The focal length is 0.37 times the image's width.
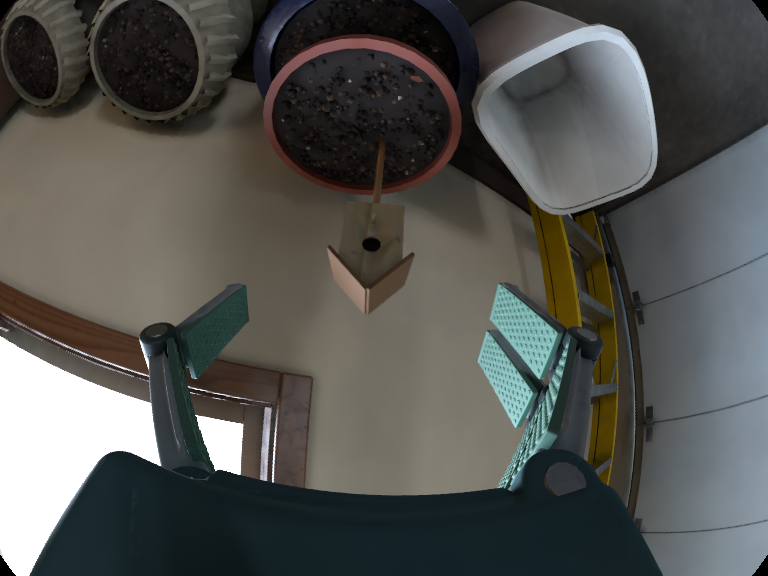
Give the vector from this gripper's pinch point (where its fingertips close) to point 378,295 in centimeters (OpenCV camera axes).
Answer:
(0.4, -1.0, 12.2)

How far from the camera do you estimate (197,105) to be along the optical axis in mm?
381

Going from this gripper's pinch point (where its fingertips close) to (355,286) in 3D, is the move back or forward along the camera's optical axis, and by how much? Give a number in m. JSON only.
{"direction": "forward", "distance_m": 0.104}

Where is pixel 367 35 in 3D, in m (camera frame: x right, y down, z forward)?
(-0.020, -0.305, 0.244)

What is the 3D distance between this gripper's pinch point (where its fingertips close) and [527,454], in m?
0.127

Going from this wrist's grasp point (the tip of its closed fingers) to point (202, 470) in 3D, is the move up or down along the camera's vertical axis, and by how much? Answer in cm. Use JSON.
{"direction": "down", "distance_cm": 2.7}

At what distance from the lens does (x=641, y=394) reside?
0.827 meters

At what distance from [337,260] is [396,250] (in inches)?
2.39

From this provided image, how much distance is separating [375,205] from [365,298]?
0.106m

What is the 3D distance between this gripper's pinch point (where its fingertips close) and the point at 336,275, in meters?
0.154

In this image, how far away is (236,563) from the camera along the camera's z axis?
2.1 centimetres

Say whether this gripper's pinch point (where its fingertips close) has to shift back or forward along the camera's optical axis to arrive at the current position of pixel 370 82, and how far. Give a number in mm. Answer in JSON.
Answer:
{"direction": "forward", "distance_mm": 132}

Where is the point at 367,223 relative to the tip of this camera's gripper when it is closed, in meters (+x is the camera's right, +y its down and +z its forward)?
(-0.008, -0.087, 0.121)

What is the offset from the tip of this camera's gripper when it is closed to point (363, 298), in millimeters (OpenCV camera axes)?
(-11, -7, 109)

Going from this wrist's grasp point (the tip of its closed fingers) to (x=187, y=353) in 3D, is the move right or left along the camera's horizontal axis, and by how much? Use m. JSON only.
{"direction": "left", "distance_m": 0.082}

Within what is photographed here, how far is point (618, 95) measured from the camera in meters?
0.356

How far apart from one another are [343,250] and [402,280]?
3.14 inches

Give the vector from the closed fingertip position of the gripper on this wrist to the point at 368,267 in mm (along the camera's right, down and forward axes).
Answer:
(-5, -38, 101)

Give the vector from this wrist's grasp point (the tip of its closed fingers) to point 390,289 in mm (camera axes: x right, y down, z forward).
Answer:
(17, -16, 140)

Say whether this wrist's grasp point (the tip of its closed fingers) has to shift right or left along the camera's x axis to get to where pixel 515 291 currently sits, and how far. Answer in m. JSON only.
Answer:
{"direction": "right", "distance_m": 0.087}
